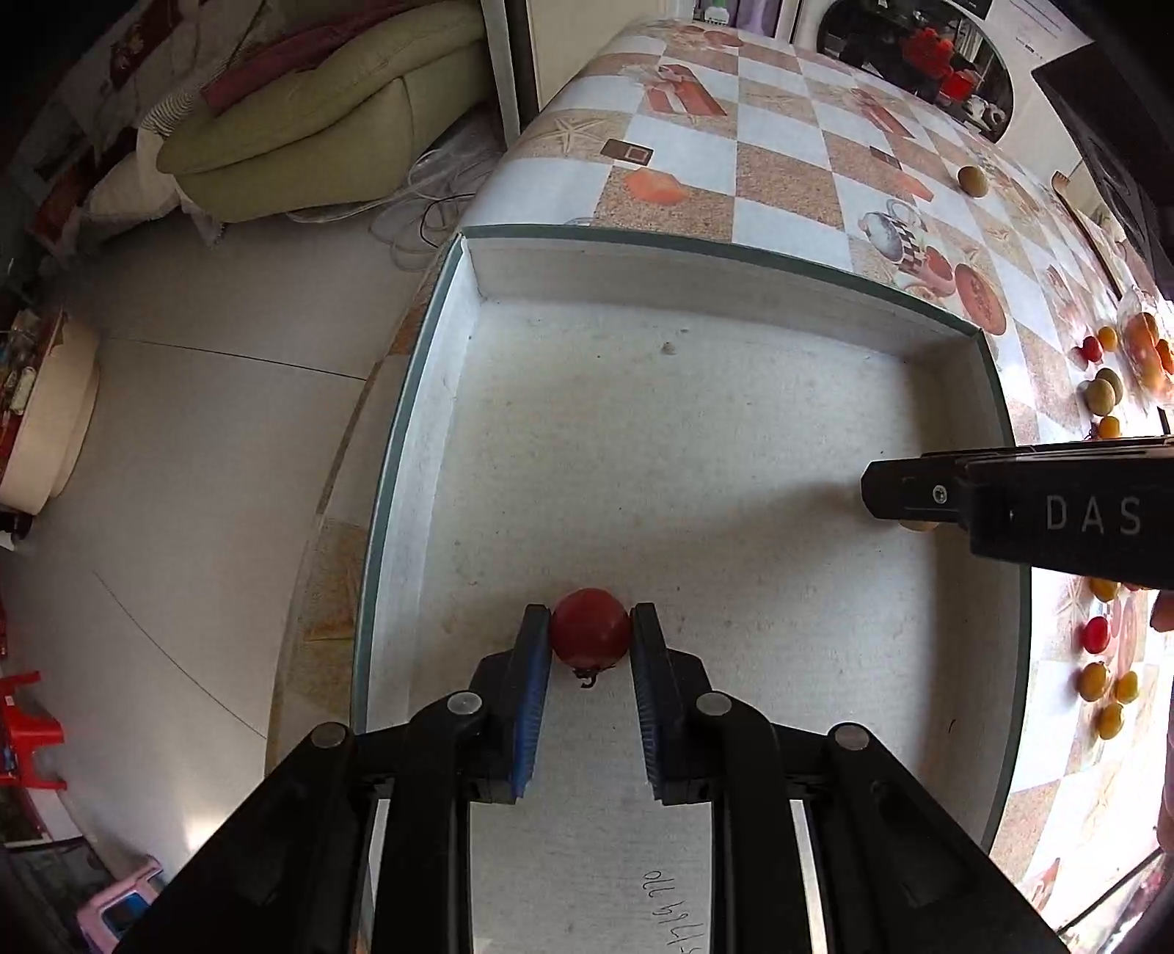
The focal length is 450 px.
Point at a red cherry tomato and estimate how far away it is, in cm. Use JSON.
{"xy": [591, 635], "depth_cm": 11.0}
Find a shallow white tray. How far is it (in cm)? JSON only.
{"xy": [734, 294], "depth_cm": 14.4}
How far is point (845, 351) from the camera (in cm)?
15.2
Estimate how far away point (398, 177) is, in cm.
72.8
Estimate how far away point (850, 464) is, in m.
0.140
